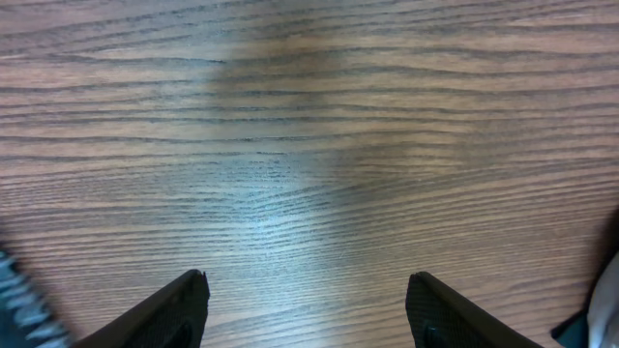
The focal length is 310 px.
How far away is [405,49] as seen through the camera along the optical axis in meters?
0.135

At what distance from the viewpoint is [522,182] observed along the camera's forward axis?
0.568 ft

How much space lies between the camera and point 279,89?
5.46 inches

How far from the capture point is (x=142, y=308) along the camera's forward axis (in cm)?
6.7

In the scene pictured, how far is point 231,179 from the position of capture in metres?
0.158

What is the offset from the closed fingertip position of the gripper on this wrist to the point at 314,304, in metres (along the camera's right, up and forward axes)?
(0.006, -0.053, 0.112)

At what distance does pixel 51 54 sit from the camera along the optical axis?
12.5 centimetres

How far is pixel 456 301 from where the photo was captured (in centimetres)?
7.1

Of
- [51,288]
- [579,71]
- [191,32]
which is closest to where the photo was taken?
[191,32]

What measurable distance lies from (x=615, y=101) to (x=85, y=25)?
24.2 centimetres

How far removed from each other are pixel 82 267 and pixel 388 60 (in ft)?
0.646

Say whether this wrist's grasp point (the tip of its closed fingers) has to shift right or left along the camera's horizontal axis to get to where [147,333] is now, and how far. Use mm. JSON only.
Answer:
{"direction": "left", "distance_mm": 31}

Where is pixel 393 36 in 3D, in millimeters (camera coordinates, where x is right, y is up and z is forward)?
(36, 58, 132)

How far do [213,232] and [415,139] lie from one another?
0.117m

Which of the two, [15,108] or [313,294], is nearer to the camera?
[15,108]

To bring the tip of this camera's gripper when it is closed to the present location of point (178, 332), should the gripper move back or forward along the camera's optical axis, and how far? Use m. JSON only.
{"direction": "back", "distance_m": 0.018}

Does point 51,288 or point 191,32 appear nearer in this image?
point 191,32

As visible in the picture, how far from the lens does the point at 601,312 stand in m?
0.214

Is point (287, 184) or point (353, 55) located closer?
point (353, 55)

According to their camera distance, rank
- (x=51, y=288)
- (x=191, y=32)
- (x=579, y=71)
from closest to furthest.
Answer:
(x=191, y=32), (x=579, y=71), (x=51, y=288)

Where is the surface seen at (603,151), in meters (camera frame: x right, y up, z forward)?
(0.159, 0.012, 0.167)

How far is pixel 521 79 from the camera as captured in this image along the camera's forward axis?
0.145m

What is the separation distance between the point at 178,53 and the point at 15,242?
0.138 meters

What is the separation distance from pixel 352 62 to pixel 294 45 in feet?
0.085

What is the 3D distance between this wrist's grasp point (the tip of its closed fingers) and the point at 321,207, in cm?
7.7

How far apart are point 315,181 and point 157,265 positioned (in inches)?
4.14

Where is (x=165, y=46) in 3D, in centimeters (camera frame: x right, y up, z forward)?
(-5.7, 5.1, 12.7)
